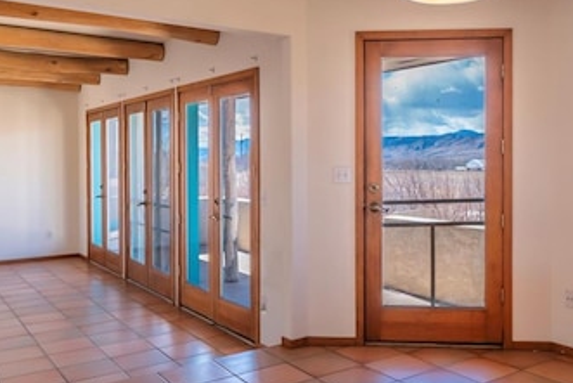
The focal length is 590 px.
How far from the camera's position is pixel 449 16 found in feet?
12.8

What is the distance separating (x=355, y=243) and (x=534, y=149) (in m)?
1.41

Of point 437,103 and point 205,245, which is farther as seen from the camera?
point 205,245

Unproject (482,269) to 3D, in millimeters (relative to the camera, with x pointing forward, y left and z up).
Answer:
(4024, -1384, -553)

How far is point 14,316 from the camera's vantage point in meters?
5.76

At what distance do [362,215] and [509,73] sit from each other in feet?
4.69

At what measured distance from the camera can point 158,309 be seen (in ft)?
19.4

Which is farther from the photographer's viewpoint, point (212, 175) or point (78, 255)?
point (78, 255)

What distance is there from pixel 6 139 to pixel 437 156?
6466 mm

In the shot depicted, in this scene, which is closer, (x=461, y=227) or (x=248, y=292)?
(x=461, y=227)

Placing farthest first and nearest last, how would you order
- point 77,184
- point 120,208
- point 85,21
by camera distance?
point 77,184 > point 120,208 > point 85,21

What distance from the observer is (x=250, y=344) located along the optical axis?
15.4 ft

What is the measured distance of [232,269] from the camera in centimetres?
518

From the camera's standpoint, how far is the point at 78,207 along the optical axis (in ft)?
29.6

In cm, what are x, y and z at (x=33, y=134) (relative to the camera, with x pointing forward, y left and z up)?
(865, 337, 80)

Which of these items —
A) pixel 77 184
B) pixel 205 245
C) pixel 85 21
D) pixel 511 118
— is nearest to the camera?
pixel 511 118

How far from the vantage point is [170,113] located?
6.15m

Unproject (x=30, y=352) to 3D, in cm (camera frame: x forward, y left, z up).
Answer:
(464, 180, -115)

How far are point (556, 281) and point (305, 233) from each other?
1.78 meters

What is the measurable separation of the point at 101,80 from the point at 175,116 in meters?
2.35

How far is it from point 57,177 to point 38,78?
168cm

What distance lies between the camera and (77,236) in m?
9.04

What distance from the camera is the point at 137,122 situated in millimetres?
7045
